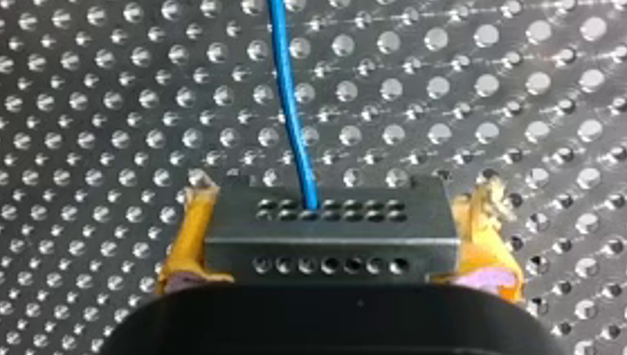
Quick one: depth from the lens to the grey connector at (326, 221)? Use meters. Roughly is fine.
0.12m
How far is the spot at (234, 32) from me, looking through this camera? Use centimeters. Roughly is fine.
30cm
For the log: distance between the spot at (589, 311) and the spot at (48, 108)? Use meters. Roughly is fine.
0.28m
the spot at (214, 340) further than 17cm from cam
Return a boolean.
False
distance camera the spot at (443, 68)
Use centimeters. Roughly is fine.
28cm
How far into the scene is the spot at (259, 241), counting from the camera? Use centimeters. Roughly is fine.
12cm
